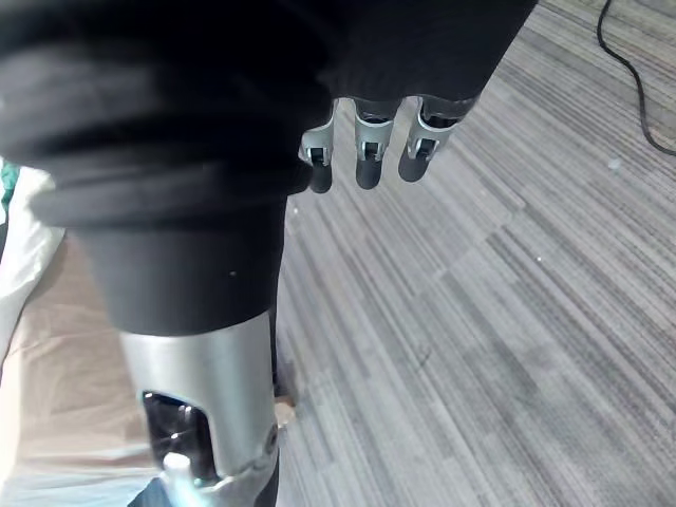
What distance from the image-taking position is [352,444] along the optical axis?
79.5 centimetres

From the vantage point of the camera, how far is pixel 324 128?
13.6cm

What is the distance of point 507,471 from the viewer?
1.842ft

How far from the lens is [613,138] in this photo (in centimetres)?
53.1

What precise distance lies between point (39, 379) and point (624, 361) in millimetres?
1057

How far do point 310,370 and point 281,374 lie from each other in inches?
5.19

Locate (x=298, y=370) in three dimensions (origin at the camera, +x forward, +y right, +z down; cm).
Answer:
(96.7, -9.4, 31.9)

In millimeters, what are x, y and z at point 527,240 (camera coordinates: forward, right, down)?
(598, 371, -47)

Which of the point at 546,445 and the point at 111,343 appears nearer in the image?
the point at 546,445

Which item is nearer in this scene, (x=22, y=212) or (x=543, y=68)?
(x=543, y=68)

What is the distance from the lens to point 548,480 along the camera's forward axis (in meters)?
0.518

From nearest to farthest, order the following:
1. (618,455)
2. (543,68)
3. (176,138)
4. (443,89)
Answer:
(176,138) → (443,89) → (618,455) → (543,68)

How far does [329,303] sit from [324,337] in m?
0.097

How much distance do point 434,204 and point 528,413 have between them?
1.489 feet

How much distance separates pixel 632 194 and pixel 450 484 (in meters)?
0.607

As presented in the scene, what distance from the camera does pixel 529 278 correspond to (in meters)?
0.585

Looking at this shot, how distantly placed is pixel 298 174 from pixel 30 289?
0.957 m

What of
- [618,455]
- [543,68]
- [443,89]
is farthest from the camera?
[543,68]

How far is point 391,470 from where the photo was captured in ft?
2.341

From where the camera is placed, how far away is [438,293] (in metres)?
0.702

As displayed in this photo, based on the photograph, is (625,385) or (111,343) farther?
(111,343)

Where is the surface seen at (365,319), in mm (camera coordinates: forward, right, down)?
(827, 95, 141)

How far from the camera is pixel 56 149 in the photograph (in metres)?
0.039
